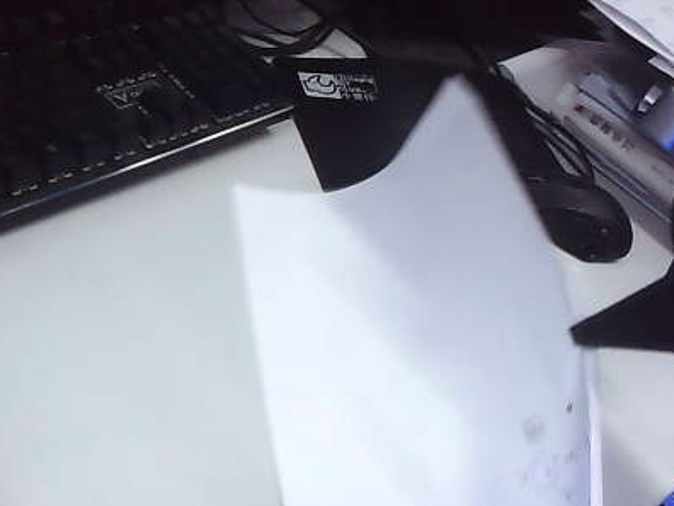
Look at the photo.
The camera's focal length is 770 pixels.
Operator: How far into the scene is the spot at (225,302), counting from the camera?
[a] 86.7 centimeters [b] 45.3 centimeters
Robot: b
Operator: I'd like the distance from the camera to the spot at (404,21).
[a] 373.9 centimeters [b] 81.0 centimeters [c] 174.0 centimeters [d] 37.7 centimeters
Robot: b
Operator: From where the camera sits, does the spot at (123,115) lie nearer than the spot at (608,5)?
[a] Yes [b] No
Robot: a
